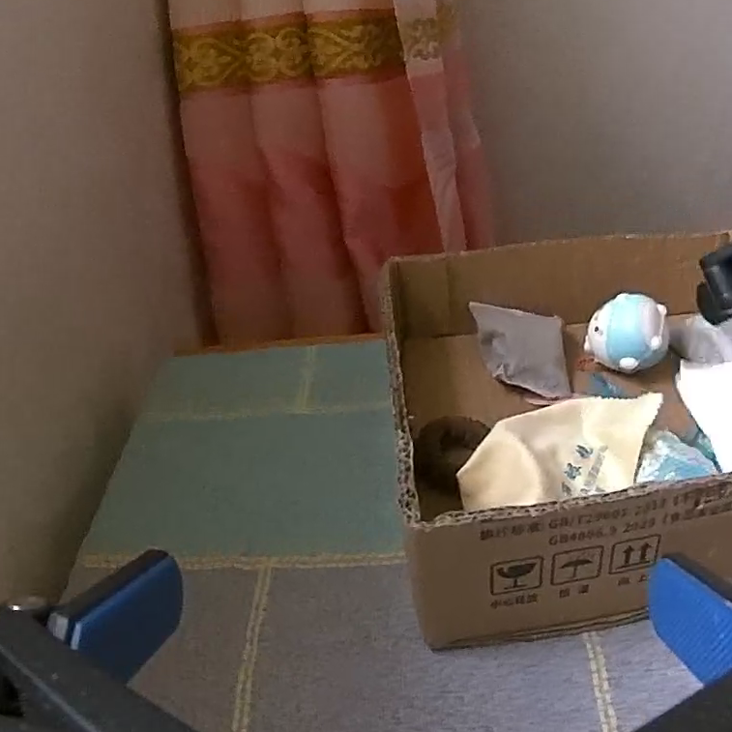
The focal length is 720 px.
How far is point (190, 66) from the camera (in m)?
0.644
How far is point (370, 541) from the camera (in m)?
0.354
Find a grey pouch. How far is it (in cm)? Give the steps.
Position in the image: (522, 348)
Edges: (482, 355), (563, 344)
Apparent size = √((563 − 482)² + (355 − 344)²) = 82 px
Physical size ≈ 5.0 cm
Distance = focal length × physical size ÷ apparent size = 720 × 5.0 ÷ 82 = 43.9 cm
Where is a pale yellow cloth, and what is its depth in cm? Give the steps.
Position in the image: (561, 459)
Edges: (461, 467), (645, 437)
Apparent size = √((645 − 461)² + (467 − 437)²) = 186 px
Physical size ≈ 9.2 cm
Distance = focal length × physical size ÷ apparent size = 720 × 9.2 ÷ 186 = 35.6 cm
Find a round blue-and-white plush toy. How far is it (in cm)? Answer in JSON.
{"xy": [629, 334], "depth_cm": 40.8}
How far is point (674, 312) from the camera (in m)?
0.499
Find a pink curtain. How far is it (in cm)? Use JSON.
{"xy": [319, 29], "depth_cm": 64.3}
